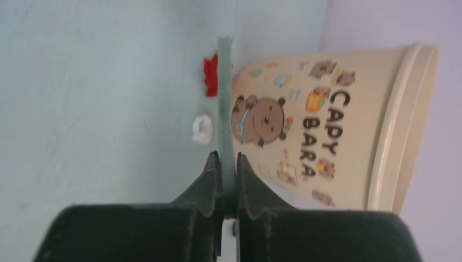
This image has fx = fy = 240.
Q1. Tell me the distance from the viewpoint to the white scrap at pixel (202, 129). Report lengths in centimetres.
A1. 34.9

Q2. Tell me the distance from the viewpoint to the red scrap at pixel (210, 75). Report lengths in centimetres.
A2. 33.7

Q3. For the white scrap at pixel (202, 129), is its width over 8 cm?
A3. No

Q4. How long is the white scrap at pixel (202, 129) physically? Report lengths in centimetres.
A4. 4.7

